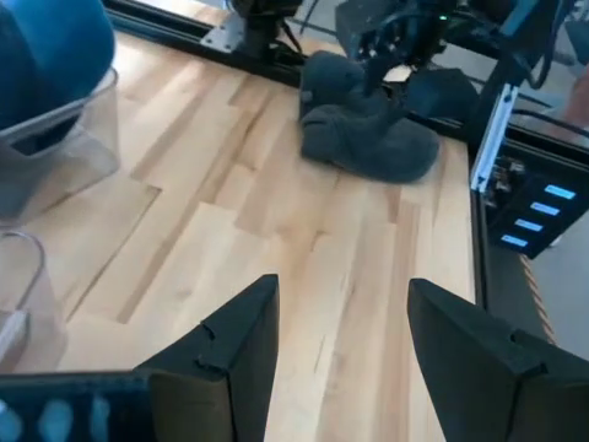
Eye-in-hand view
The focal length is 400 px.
Input: Does pixel <581, 81> appear closer to the camera than pixel <113, 224> in this picture? Answer yes or no.
Output: no
Input: How far away from the viewer does pixel <361, 242> sit?
Output: 48.0 centimeters
Input: How far away from the viewer does pixel <27, 154> sit?
Output: 38.6 centimeters
